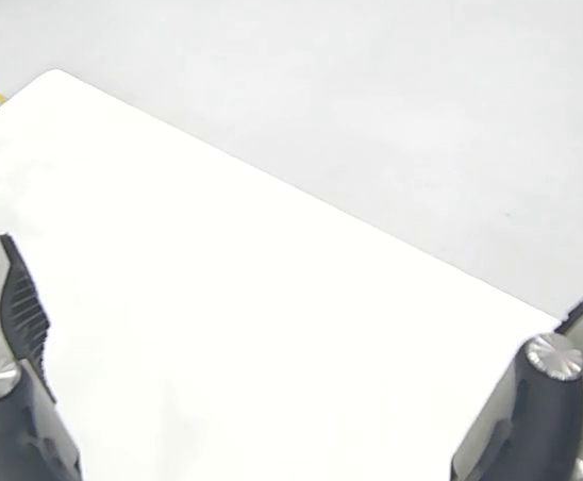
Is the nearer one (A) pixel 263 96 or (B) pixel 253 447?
(B) pixel 253 447

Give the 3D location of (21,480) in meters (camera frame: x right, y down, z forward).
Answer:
(-0.037, 0.032, 0.070)

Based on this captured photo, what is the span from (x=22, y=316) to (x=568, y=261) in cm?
103.9

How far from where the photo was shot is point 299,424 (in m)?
0.316

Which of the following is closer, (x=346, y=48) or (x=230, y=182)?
(x=230, y=182)

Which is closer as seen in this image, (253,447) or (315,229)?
(253,447)

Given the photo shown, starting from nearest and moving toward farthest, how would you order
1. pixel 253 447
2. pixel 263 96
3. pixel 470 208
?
pixel 253 447 → pixel 470 208 → pixel 263 96

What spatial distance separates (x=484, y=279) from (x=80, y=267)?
782 millimetres

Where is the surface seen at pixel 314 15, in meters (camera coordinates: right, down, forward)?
(0.081, -0.845, 1.831)

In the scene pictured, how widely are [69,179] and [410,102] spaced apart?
1051mm

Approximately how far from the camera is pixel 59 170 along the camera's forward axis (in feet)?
1.920

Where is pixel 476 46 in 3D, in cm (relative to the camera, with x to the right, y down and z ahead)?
(54.2, -57.6, 143.9)

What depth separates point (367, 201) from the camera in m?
1.217

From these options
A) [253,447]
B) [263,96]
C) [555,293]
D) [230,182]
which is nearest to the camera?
[253,447]

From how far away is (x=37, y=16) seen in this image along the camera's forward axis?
97.80 inches

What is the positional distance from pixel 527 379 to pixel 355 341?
263 millimetres

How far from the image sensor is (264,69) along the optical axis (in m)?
1.704

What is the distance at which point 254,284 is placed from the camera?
39.2cm

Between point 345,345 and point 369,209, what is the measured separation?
888 millimetres

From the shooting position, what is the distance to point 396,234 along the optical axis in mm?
1135

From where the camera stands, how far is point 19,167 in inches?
24.47

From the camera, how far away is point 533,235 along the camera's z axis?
101.9 cm

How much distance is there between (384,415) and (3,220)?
1.551ft
